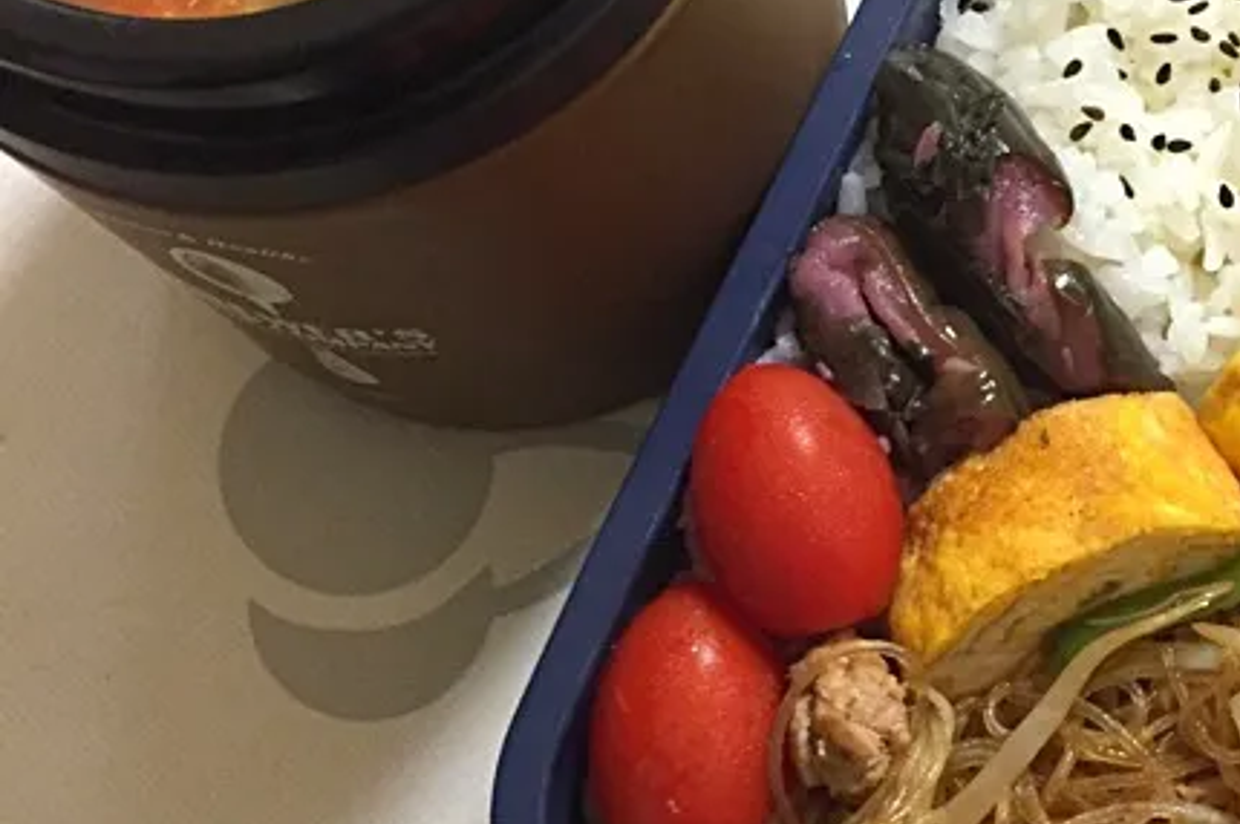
the red cherry tomato located at x=684, y=736 depth estimate (centimetres)	34
the purple pickled vegetable located at x=999, y=226 distance to camera (centimetres)	35
camera depth of the point at x=1079, y=289 (centimetres)	35
the point at x=263, y=773 depth (centimetres)	37
distance camera to the point at x=517, y=479 (centimetres)	38
depth to the point at x=632, y=701 (centimetres)	34
